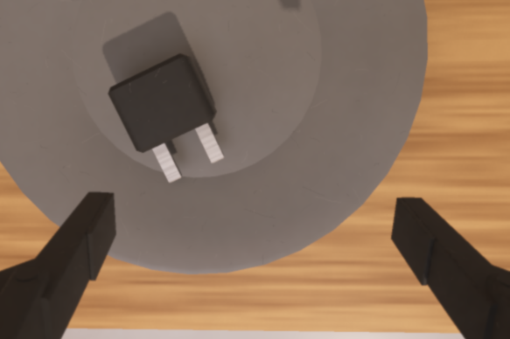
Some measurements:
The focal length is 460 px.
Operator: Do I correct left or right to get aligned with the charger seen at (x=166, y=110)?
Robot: left
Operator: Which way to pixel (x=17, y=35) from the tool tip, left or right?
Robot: left
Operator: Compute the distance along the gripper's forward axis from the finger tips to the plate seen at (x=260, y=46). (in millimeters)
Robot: approx. 94 mm
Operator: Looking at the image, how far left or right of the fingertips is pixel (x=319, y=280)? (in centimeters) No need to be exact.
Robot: right: 4 cm
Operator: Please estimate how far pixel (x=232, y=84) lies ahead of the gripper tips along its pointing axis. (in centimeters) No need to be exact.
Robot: approx. 9 cm
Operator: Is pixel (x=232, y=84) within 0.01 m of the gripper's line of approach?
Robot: no
